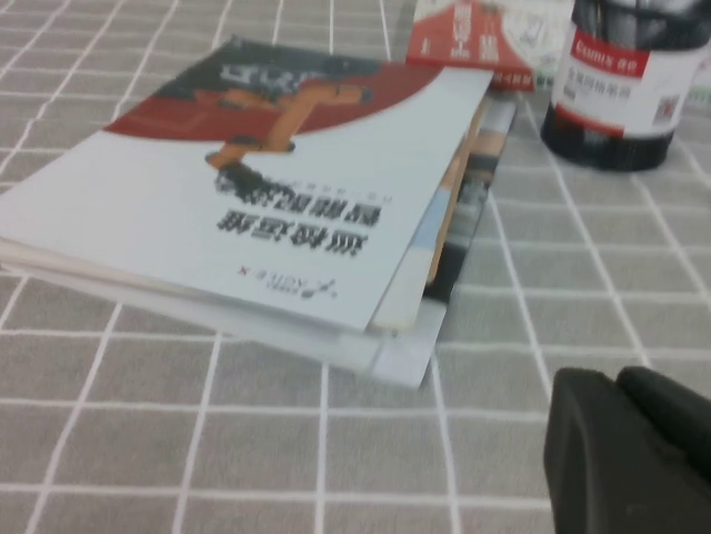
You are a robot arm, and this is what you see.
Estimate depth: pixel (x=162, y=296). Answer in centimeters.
31 centimeters

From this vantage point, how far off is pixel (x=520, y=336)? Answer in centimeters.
31 centimeters

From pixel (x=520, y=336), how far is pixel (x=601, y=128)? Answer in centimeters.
18 centimeters

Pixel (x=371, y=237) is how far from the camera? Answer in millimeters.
335 millimeters

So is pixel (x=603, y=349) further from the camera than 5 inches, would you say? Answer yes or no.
yes

